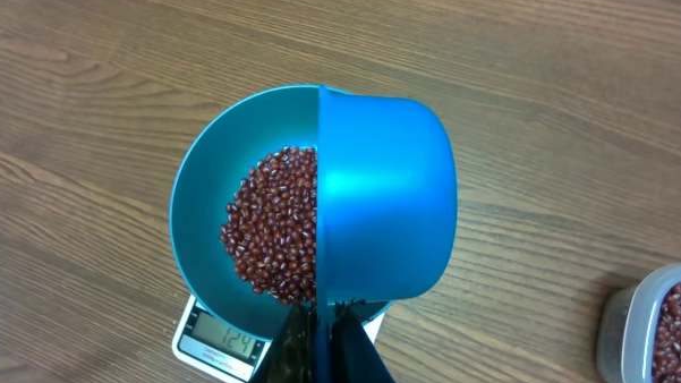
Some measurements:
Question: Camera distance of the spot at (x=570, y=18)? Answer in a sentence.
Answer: In camera coordinates, the spot at (x=570, y=18) has a depth of 374mm.

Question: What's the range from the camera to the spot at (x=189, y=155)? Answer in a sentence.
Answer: The spot at (x=189, y=155) appears at a camera distance of 244mm.

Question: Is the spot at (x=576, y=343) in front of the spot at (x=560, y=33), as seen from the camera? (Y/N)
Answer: Y.

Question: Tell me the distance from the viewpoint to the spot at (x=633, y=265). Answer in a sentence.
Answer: The spot at (x=633, y=265) sits 315mm from the camera.

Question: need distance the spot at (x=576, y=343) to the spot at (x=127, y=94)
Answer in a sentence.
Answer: The spot at (x=576, y=343) and the spot at (x=127, y=94) are 475mm apart.

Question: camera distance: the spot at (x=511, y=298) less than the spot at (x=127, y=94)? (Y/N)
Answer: Y.

